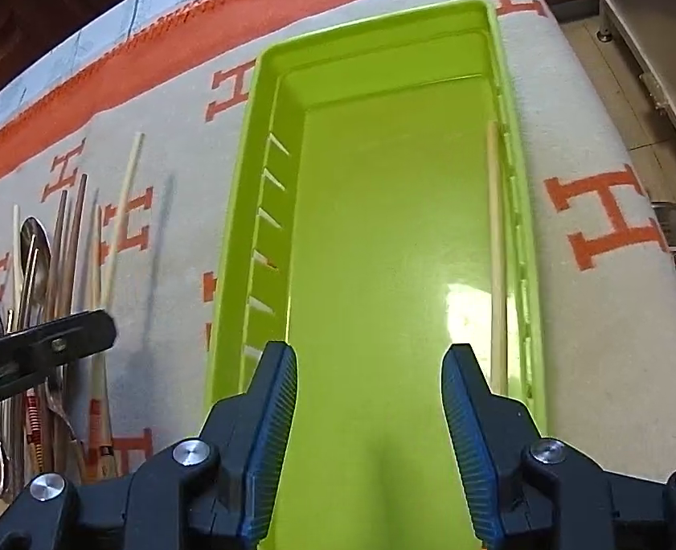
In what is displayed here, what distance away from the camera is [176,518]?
65 millimetres

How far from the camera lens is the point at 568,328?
0.581ft

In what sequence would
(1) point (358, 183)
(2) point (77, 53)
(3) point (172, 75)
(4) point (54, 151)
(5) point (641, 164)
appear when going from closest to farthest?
(1) point (358, 183), (3) point (172, 75), (4) point (54, 151), (2) point (77, 53), (5) point (641, 164)

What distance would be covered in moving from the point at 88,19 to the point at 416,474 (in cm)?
104.7

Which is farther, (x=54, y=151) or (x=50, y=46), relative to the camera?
(x=50, y=46)

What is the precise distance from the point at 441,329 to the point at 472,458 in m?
0.11

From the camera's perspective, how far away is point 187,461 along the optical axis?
7.8cm

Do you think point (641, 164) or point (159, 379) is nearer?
point (159, 379)

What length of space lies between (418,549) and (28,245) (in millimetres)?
312

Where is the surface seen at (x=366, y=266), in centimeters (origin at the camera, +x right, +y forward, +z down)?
(1.3, 21.9, -0.4)

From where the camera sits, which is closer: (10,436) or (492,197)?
(492,197)

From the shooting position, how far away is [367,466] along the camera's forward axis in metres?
0.19

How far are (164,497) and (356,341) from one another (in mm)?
144

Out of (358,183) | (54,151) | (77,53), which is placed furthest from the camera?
(77,53)

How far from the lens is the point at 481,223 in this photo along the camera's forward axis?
20.4cm

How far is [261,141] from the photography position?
0.22m

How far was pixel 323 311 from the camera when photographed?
0.22m

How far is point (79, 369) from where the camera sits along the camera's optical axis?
0.881 ft

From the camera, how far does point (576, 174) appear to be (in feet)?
0.64

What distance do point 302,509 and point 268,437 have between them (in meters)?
0.12

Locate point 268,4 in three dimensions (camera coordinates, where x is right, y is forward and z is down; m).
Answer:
(-0.055, 0.325, -0.200)

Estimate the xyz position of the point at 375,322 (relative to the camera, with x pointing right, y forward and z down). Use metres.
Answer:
(0.016, 0.208, 0.020)

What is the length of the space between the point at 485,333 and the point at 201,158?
0.652 feet
